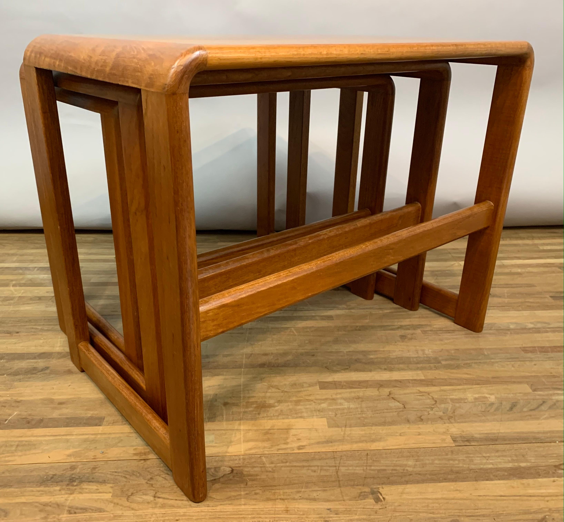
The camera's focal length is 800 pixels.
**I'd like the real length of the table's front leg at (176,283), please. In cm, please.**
approx. 43.4 cm

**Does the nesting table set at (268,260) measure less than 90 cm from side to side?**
yes

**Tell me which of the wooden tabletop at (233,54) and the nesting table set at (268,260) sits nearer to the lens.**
the wooden tabletop

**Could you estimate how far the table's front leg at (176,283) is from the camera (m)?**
approx. 0.852 m

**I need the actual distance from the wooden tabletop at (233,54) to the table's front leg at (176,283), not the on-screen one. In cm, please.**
approx. 24.4 cm

